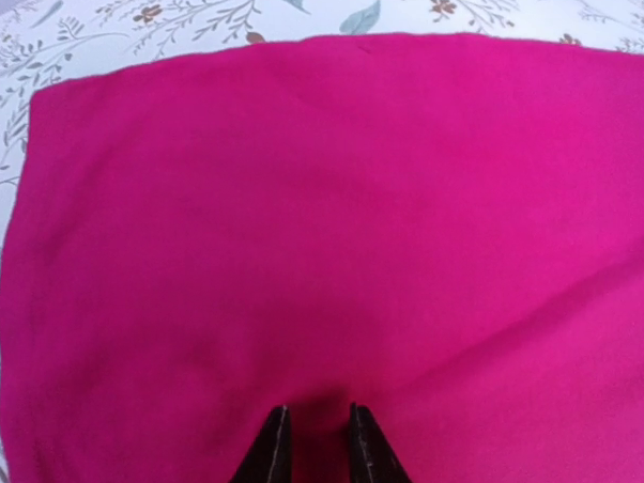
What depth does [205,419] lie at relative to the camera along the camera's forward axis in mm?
96

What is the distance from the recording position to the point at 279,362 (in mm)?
100

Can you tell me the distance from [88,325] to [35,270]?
0.115ft

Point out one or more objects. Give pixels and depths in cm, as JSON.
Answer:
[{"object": "red shirt", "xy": [333, 219], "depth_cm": 11.0}, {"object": "tablecloth", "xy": [193, 11], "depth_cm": 14.1}]

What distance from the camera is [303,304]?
10.4 centimetres

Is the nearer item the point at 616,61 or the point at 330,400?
the point at 330,400

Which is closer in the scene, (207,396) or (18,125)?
(207,396)

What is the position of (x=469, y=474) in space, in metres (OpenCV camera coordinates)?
(0.044, 0.070, 0.088)

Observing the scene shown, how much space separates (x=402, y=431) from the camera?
0.303 feet

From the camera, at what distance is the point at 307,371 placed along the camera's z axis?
0.10 metres

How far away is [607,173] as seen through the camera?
112 mm

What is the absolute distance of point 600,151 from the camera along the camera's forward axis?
11.5 centimetres

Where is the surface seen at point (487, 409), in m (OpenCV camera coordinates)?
(0.049, 0.050, 0.093)

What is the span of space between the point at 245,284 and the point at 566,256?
0.345 ft

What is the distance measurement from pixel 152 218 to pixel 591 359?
0.506 feet

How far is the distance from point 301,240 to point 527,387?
0.276 feet

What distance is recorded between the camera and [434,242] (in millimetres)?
107
